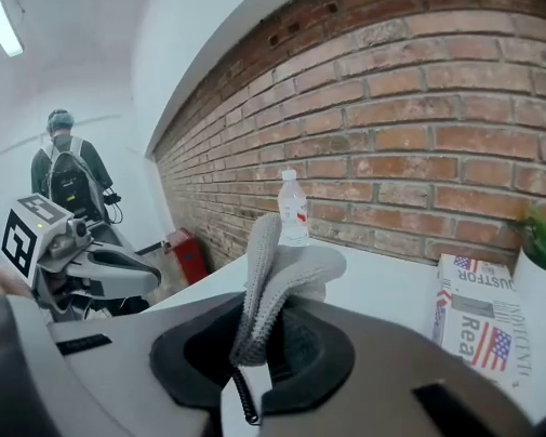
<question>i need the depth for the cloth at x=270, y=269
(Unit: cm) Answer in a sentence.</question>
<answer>The distance between the lens and the cloth at x=270, y=269 is 10.7 centimetres.</answer>
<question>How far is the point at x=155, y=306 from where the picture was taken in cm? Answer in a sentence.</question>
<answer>The distance from the camera to the point at x=155, y=306 is 30.0 centimetres.</answer>
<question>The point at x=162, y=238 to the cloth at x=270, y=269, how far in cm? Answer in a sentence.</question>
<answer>From the point at x=162, y=238 to the cloth at x=270, y=269 it is 283.3 centimetres.</answer>
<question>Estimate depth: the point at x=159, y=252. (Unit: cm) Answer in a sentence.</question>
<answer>The point at x=159, y=252 sits 213.2 centimetres from the camera.</answer>
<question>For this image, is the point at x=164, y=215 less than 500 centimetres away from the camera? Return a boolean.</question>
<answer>true</answer>
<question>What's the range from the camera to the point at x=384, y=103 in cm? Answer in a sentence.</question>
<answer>From where the picture was taken, the point at x=384, y=103 is about 26.4 centimetres away.</answer>
